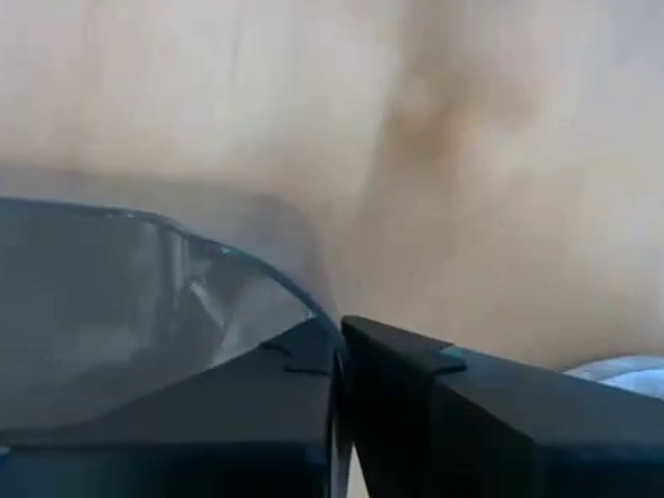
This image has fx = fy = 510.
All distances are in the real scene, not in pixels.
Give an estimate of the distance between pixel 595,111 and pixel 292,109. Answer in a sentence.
The direct distance between pixel 595,111 and pixel 292,109 works out to 10.3 centimetres.
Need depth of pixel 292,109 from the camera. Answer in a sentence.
The distance between the lens and pixel 292,109 is 17.2 centimetres.
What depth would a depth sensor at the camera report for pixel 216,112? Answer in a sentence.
Looking through the camera, pixel 216,112 is about 17.0 centimetres away.
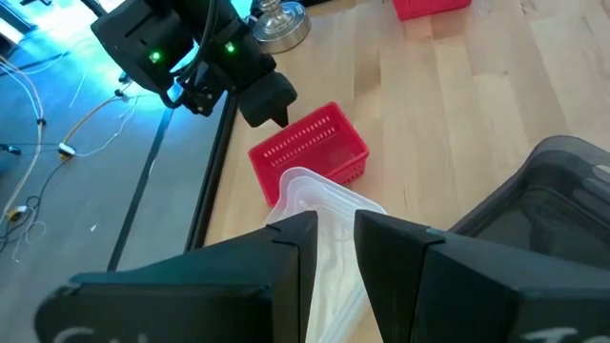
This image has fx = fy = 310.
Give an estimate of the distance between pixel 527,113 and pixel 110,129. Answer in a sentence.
The direct distance between pixel 527,113 and pixel 110,129 works out to 276.7 centimetres.
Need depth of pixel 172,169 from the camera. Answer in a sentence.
The distance between the lens and pixel 172,169 is 196.1 centimetres.
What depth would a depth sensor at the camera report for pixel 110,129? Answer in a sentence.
Looking through the camera, pixel 110,129 is about 243.8 centimetres away.
